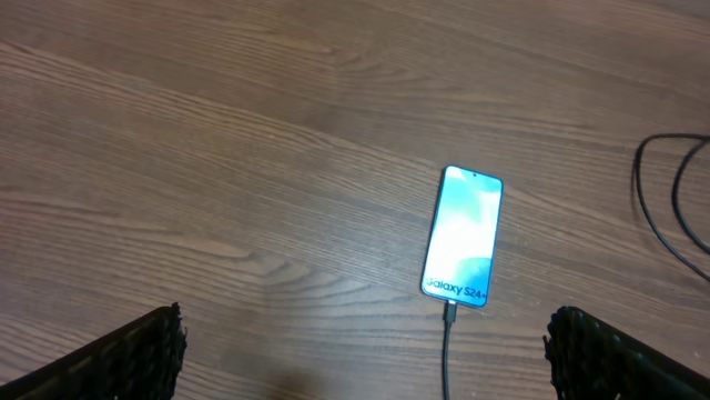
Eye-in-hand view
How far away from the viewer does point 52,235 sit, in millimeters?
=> 376
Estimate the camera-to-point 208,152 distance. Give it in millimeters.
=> 420
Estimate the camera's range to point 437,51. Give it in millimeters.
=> 496
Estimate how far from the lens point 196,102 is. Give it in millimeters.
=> 436
